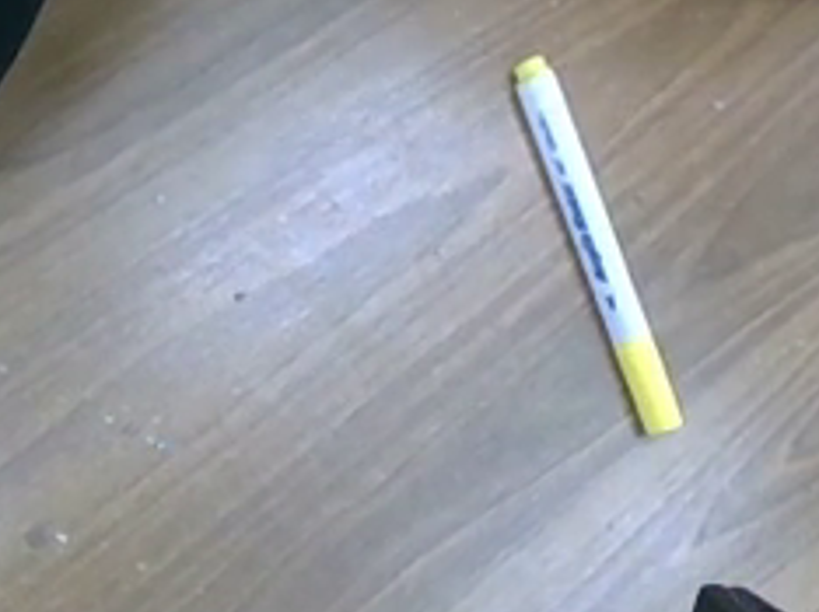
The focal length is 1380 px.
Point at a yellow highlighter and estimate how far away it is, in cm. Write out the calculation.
Pixel: (568, 173)
Endpoints: (527, 60), (667, 433)
Span in pixels = sqrt((667 - 527)^2 + (433 - 60)^2) = 398 px
Actual span ≈ 12.3 cm
Distance from the camera = focal length * actual span / span in pixels = 1380 * 12.3 / 398 = 42.6 cm
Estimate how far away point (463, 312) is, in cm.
41.6
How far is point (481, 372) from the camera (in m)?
0.416
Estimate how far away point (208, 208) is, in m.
0.396
